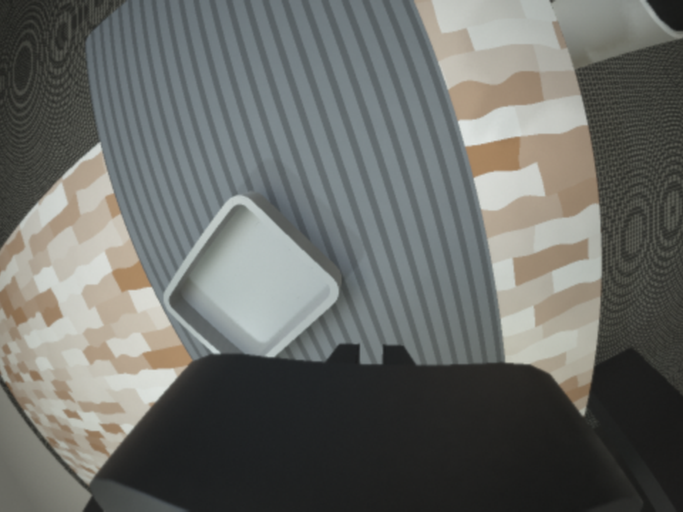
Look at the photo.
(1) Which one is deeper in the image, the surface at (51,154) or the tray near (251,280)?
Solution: the surface at (51,154)
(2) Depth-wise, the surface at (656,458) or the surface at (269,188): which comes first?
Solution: the surface at (269,188)
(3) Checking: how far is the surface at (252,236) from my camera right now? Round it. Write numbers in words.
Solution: twenty centimetres
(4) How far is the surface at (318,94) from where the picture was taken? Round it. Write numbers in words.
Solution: seventeen centimetres
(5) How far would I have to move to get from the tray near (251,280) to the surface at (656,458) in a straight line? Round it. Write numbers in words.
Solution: one hundred twenty-four centimetres
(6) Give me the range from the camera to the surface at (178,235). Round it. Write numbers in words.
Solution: twenty centimetres
